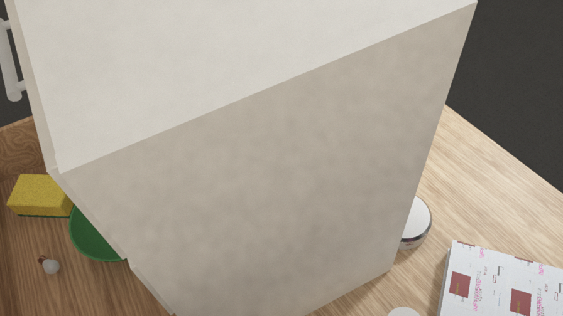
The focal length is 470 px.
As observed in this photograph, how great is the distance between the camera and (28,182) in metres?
0.745

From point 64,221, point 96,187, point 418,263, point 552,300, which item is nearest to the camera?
point 96,187

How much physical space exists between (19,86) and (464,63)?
2.110 m

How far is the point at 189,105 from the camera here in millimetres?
271

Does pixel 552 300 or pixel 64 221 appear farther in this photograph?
pixel 64 221

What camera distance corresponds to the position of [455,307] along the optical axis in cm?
61.3

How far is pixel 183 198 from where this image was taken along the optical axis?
12.45 inches

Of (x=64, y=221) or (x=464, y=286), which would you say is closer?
(x=464, y=286)

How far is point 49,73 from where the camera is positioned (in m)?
0.296

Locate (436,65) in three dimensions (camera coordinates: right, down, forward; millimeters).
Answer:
(112, -67, 341)

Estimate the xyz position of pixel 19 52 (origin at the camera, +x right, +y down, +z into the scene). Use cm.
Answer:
(-18.7, -7.6, 33.5)

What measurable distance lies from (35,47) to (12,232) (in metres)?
0.536

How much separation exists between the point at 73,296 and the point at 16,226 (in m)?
0.169

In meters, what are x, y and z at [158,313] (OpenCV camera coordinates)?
(-0.170, 0.216, 0.649)

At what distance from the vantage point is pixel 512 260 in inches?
25.37

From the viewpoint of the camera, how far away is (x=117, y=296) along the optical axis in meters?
0.667

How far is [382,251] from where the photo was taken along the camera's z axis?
603 millimetres

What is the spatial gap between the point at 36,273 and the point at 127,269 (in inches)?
5.40

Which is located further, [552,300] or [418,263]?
[418,263]

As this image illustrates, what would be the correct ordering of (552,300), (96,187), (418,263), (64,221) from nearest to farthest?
(96,187) → (552,300) → (418,263) → (64,221)

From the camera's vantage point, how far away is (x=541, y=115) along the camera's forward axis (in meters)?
1.975

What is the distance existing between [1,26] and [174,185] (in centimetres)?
29.0

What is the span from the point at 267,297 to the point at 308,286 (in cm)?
6.0
